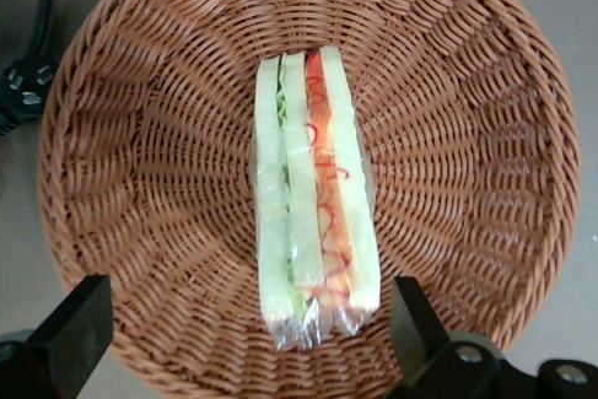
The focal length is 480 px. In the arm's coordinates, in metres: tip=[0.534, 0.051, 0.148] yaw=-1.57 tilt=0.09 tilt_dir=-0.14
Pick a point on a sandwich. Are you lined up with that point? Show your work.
Sandwich: pixel (310, 198)
Going straight down, the gripper lands at: (259, 250)
Offset right in the picture ≈ 0.021 m
Offset up in the picture ≈ 0.018 m
Picture right, in the arm's axes = (cos(yaw), sin(yaw)) = (cos(-1.57), sin(-1.57)) = (0.001, -1.000)
Picture up, in the arm's axes = (-sin(yaw), cos(yaw)) = (1.000, 0.001)
Move = offset right × picture right + offset up × picture up = 0.021 × (0.001, -1.000) + 0.018 × (1.000, 0.001) = (0.018, -0.021) m
Target = tip + move = (0.534, 0.051) + (0.018, -0.021) = (0.552, 0.030) m
Length of the move = √(0.018² + (-0.021)²) = 0.028 m
Lined up (within 0.02 m)? 0.028 ≥ 0.02, so no
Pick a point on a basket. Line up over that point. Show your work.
Basket: pixel (140, 198)
Going straight down, the gripper lands at: (259, 250)
Offset right in the picture ≈ -0.080 m
Offset up in the picture ≈ 0.000 m
Picture right, in the arm's axes = (cos(yaw), sin(yaw)) = (cos(-1.57), sin(-1.57)) = (0.001, -1.000)
Picture up, in the arm's axes = (-sin(yaw), cos(yaw)) = (1.000, 0.001)
Move = offset right × picture right + offset up × picture up = -0.080 × (0.001, -1.000) + 0.000 × (1.000, 0.001) = (0.000, 0.080) m
Target = tip + move = (0.534, 0.051) + (0.000, 0.080) = (0.534, 0.131) m
Length of the move = √(0.000² + 0.080²) = 0.080 m
Lined up to begin with (within 0.02 m)? 0.080 ≥ 0.02, so no
